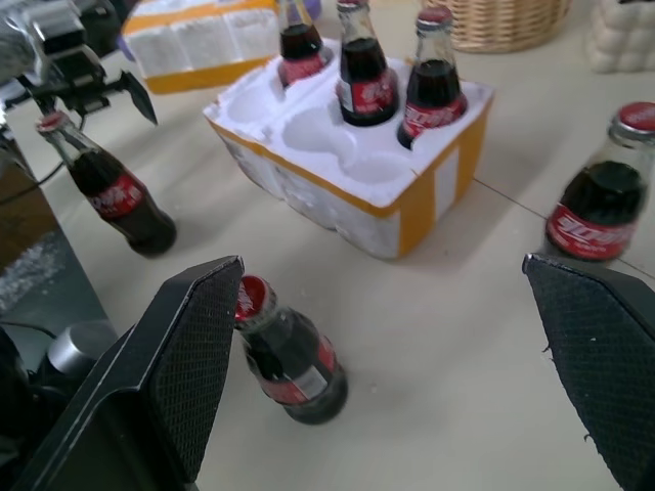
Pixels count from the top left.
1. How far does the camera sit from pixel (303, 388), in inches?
9.9 inches
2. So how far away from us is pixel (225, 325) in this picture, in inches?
3.4 inches
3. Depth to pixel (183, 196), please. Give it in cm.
51.3 centimeters
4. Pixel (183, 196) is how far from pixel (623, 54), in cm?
56.2 centimeters
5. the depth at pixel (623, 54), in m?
0.478 meters
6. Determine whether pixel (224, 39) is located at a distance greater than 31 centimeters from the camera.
yes
